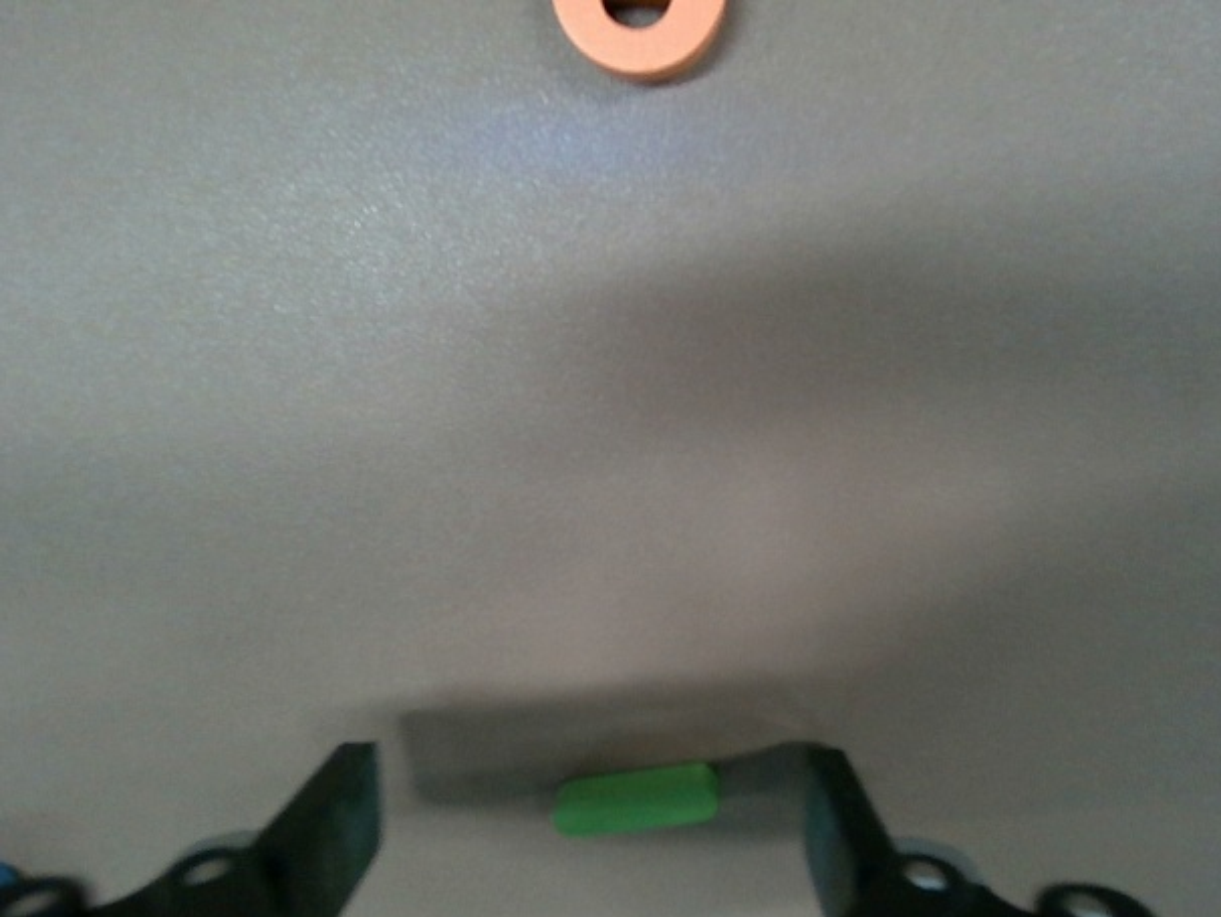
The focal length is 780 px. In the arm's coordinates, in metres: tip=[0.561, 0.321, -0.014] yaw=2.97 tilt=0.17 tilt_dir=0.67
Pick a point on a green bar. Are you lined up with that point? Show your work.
Green bar: at (637, 801)
Going straight down, the gripper lands at: (598, 770)
Offset right in the image ≈ 0.010 m
Offset up in the image ≈ 0.005 m (as if seen from straight overhead; perspective puts the point's pixel below the landing spot)
Image right, in the arm's axes = (cos(yaw), sin(yaw)) = (cos(2.97), sin(2.97)) = (-0.985, 0.171)
Image up, in the arm's axes = (-sin(yaw), cos(yaw)) = (-0.171, -0.985)
Move = offset right · image right + offset up · image up = 0.010 · (-0.985, 0.171) + 0.005 · (-0.171, -0.985) = (-0.011, -0.003) m
New position = tip + move = (0.561, 0.321) + (-0.011, -0.003) = (0.550, 0.318) m
Length of the move = √((-0.011)² + (-0.003)²) = 0.011 m
Lined up (within 0.02 m)? 0.011 < 0.02, so yes
